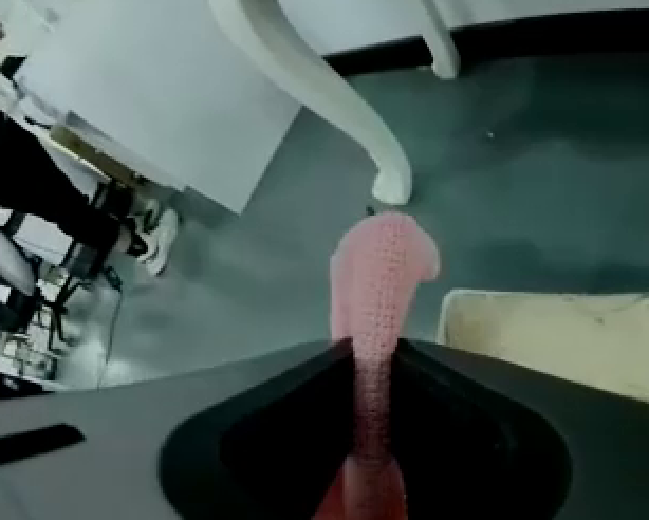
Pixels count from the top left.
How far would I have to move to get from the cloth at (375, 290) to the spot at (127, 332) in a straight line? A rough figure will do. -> 64 in
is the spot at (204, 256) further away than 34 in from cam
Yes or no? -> yes
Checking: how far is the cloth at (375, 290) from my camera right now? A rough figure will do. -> 4 in
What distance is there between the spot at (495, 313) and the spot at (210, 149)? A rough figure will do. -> 39 in
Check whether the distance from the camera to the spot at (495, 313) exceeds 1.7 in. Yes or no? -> yes
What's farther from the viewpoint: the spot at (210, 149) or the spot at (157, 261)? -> the spot at (157, 261)
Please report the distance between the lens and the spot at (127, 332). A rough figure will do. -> 55 in
